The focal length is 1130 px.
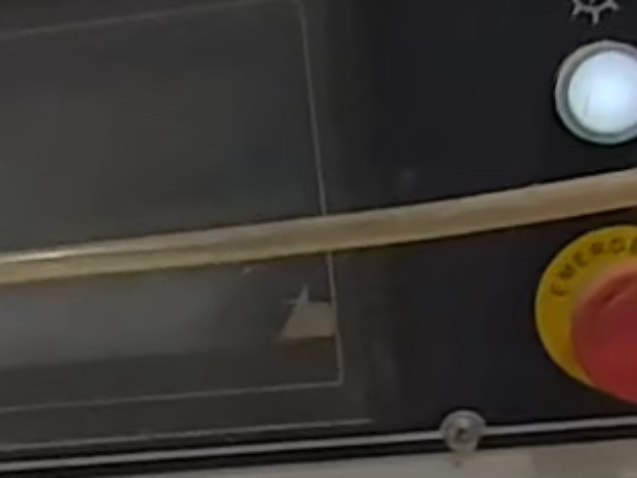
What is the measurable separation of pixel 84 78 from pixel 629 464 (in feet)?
0.677

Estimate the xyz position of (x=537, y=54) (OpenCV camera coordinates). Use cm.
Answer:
(6.5, -5.5, 34.1)

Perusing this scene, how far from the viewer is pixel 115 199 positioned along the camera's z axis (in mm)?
351

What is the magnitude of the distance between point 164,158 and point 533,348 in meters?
0.127

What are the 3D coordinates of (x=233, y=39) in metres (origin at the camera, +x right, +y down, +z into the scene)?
(-0.025, -0.060, 0.339)

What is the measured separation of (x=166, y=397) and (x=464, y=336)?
9.7 centimetres

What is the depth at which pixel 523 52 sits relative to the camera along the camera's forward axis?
0.342 metres

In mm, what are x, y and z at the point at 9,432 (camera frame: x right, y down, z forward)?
(-102, 64, 372)

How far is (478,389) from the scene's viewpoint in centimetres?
35.7

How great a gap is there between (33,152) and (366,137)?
10.5 cm

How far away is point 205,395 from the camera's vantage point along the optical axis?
0.364 metres

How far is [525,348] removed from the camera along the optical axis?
13.92 inches

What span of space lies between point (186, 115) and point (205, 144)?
0.41 inches

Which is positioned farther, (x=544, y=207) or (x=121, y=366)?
(x=121, y=366)

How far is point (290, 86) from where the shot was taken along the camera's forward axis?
33.8 centimetres

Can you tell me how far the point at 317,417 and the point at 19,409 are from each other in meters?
0.098

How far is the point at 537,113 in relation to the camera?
0.342 metres

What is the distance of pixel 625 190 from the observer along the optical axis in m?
0.282

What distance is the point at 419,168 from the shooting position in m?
0.345

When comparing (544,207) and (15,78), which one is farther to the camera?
(15,78)
